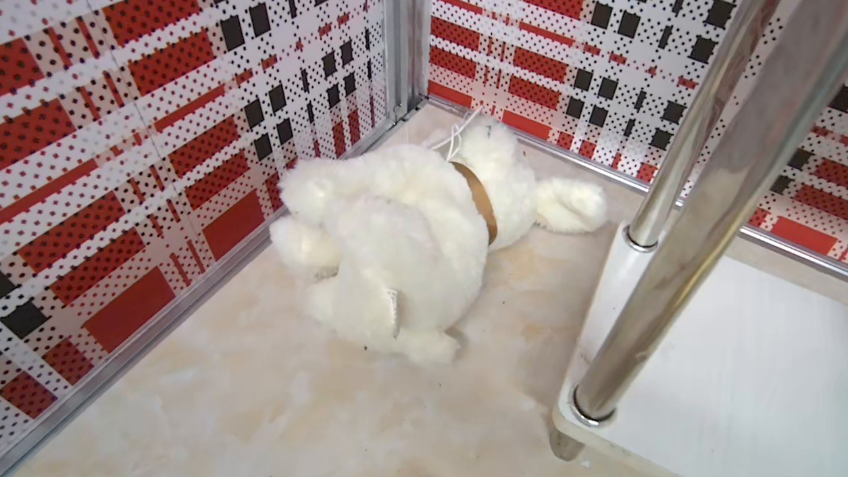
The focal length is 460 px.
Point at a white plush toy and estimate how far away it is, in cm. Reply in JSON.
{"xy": [395, 223], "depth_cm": 29.5}
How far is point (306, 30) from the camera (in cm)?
44.1
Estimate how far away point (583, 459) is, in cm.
33.7
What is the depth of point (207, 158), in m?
0.395
